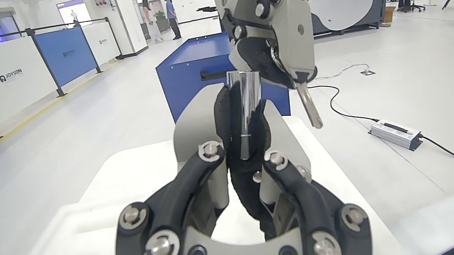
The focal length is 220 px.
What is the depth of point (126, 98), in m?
2.98
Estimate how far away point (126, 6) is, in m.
5.68
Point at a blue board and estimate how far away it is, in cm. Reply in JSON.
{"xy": [66, 49], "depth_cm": 393.2}
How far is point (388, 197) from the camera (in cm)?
101.4
